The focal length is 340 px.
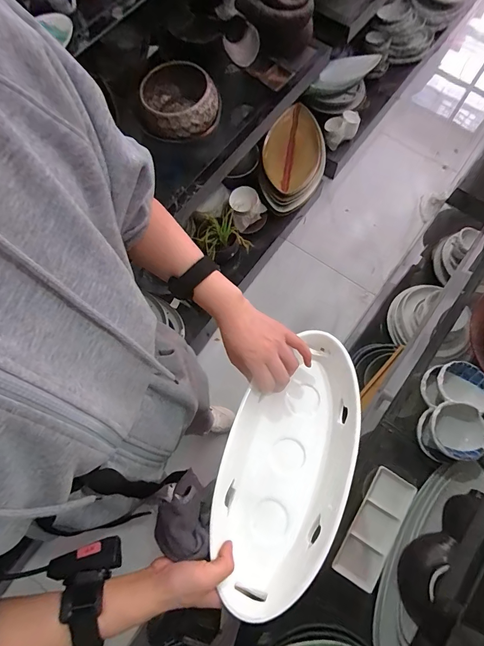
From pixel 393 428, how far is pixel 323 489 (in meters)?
0.38

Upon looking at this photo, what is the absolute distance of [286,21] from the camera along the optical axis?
0.94 meters

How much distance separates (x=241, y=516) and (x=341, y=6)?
1.57 metres

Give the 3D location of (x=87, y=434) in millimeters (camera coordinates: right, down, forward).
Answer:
(-110, 80, 244)

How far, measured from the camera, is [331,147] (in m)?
1.56

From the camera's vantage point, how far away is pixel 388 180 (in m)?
1.67

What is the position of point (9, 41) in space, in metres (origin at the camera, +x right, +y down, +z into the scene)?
(-0.120, -0.145, 0.188)

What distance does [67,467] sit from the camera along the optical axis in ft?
0.81

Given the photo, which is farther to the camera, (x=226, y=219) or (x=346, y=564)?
(x=226, y=219)

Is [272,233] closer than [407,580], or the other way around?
[407,580]

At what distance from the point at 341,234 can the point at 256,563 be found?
1438mm

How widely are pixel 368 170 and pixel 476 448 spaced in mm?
1451

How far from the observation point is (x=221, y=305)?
429 mm

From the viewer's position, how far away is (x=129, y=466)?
427 millimetres

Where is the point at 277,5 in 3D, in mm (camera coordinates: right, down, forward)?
(95, -824, 926)

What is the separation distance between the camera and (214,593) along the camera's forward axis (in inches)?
13.28

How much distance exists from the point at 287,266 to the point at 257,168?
1.407 ft

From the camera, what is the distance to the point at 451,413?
0.64 metres

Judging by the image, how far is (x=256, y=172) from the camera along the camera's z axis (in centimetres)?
140.5

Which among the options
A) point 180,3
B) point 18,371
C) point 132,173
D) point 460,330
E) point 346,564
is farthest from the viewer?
point 460,330

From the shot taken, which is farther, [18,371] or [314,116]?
[314,116]

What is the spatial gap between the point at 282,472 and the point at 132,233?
34.0 centimetres

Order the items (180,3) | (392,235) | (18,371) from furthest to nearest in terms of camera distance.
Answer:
(392,235)
(180,3)
(18,371)
